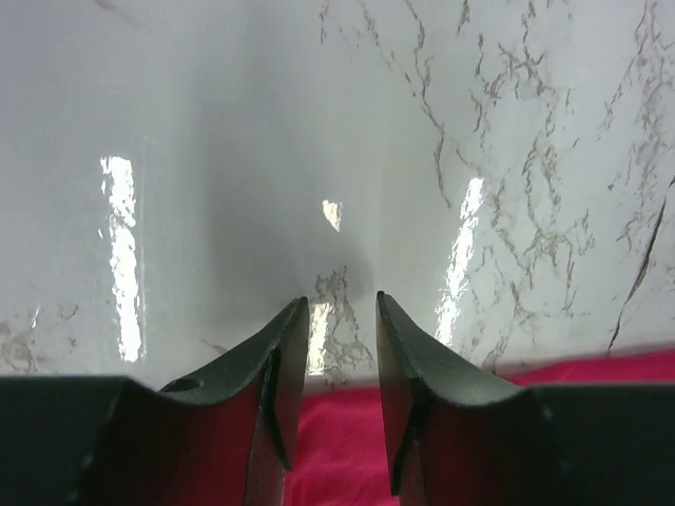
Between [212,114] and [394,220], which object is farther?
[394,220]

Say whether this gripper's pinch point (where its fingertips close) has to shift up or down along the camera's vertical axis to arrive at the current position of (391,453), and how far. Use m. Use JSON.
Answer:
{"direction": "down", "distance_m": 0.032}

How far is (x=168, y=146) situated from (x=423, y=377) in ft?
0.316

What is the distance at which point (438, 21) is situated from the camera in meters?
0.130

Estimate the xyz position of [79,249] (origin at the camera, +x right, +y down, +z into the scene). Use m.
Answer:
(-0.080, -0.002, 0.124)

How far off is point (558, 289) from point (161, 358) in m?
0.168

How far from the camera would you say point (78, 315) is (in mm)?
131

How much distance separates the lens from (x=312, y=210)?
0.140 metres

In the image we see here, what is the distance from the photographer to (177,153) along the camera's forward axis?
12.2 centimetres

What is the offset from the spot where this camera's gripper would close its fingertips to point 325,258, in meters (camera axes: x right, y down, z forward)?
(-0.005, -0.017, -0.001)

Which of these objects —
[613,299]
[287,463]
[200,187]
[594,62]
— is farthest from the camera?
[613,299]

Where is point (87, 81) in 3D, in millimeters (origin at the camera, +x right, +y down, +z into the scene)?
(-69, -46, 110)

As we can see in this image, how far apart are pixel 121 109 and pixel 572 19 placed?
5.88 inches

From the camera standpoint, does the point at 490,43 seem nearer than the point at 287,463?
No

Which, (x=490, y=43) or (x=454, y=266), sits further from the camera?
(x=454, y=266)

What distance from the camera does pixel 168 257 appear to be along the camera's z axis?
13.2 cm

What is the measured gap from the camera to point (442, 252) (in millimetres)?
161

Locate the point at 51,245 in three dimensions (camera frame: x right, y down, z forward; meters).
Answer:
(-0.087, -0.003, 0.121)

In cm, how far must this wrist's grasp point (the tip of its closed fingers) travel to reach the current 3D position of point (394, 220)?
3.7

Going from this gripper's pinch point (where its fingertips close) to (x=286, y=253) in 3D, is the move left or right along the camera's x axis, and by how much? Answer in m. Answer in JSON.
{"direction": "left", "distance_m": 0.018}

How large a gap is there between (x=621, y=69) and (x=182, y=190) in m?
0.165

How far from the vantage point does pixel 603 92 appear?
0.511ft

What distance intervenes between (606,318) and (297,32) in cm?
19.2

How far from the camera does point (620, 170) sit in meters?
0.172

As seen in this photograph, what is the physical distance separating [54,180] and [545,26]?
0.536 feet

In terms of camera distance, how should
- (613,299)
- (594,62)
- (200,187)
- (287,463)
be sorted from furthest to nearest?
(613,299)
(594,62)
(200,187)
(287,463)

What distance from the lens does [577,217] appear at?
0.570ft
